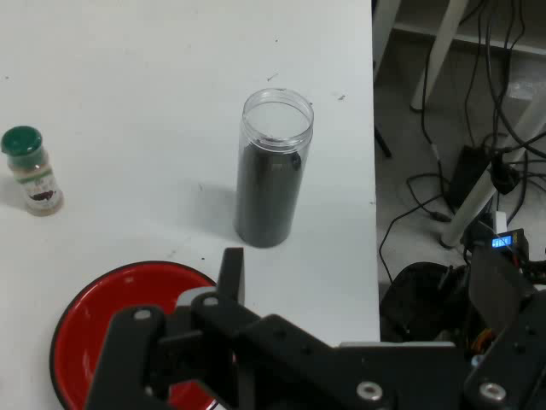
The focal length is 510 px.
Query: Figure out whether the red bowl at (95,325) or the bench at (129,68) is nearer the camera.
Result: the red bowl
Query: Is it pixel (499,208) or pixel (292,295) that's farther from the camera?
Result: pixel (499,208)
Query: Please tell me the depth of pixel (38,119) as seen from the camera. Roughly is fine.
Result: 641 mm
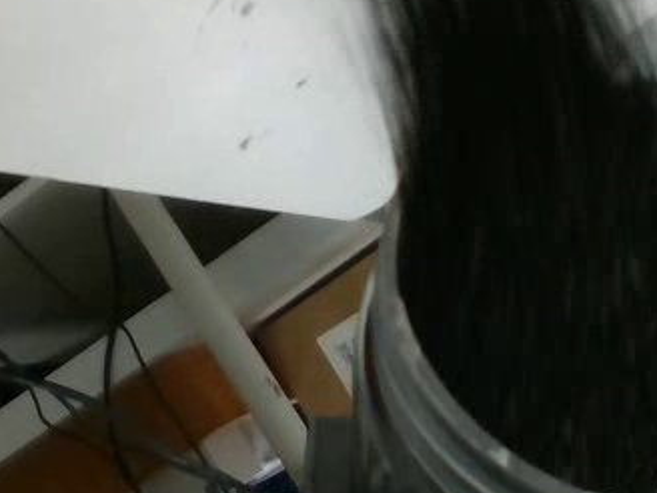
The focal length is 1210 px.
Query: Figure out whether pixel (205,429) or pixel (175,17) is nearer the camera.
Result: pixel (175,17)
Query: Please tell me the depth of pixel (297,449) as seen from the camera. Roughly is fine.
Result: 1166 mm
